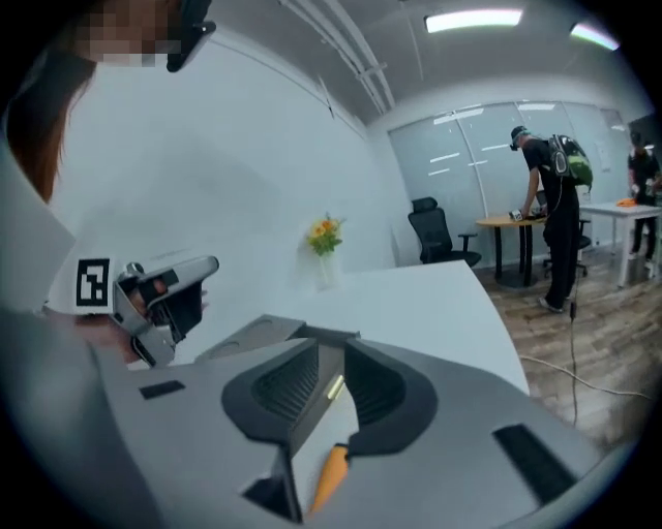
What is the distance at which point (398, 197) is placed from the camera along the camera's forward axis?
209.0cm

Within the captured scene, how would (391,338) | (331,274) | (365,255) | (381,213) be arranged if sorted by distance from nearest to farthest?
(391,338)
(331,274)
(365,255)
(381,213)

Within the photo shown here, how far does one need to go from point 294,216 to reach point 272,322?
16.51 inches

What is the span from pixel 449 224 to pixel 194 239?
8.557ft

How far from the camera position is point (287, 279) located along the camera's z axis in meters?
0.553

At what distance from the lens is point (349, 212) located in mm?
1027

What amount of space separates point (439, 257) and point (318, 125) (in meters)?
1.740

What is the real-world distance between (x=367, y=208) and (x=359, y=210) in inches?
8.57

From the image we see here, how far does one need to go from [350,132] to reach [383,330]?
181.0 cm

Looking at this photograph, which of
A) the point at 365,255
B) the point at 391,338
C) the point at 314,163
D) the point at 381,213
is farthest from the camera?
the point at 381,213

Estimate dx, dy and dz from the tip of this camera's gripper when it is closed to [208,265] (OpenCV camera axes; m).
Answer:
(-0.155, -0.050, 0.071)

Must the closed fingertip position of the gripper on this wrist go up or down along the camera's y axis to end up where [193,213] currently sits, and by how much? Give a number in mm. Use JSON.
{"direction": "up", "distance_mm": 182}

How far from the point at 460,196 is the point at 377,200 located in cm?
128.1

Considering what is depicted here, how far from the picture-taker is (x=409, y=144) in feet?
5.866

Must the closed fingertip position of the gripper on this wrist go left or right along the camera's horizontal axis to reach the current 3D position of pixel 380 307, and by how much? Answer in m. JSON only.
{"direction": "right", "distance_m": 0.150}

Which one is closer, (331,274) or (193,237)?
(193,237)

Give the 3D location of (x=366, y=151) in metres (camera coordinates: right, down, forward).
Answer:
(0.449, -1.394, 1.689)

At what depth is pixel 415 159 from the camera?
5.990ft

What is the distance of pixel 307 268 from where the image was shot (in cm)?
64.7

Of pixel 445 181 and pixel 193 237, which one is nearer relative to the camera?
pixel 193 237

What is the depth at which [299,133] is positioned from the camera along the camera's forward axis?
702mm

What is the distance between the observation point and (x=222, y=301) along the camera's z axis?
0.365 meters

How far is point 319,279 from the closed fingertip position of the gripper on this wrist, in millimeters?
593

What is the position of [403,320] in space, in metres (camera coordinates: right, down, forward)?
(0.177, 0.141, 0.346)

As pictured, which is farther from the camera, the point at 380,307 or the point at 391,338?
the point at 380,307

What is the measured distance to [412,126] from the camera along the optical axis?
1.665 meters

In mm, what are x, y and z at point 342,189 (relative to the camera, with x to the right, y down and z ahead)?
(83, -497, 1002)
